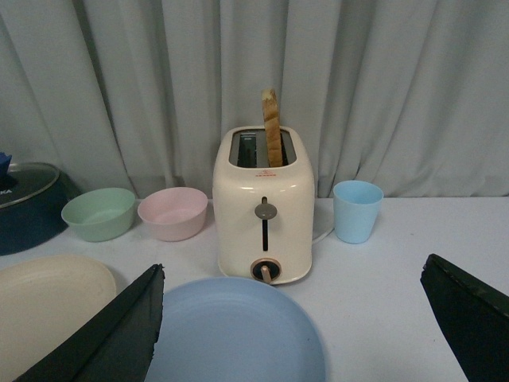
### in camera coordinates (x right, y down, z forward), what is the position of the toaster? use m.
[0.011, 0.009, 0.352]

